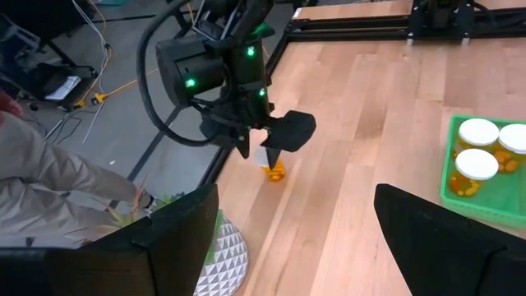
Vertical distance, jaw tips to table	0.33 m
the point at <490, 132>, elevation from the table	0.07 m
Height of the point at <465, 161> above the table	0.07 m
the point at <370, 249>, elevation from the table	0.00 m
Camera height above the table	0.43 m
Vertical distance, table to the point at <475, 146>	0.06 m
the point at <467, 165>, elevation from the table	0.07 m
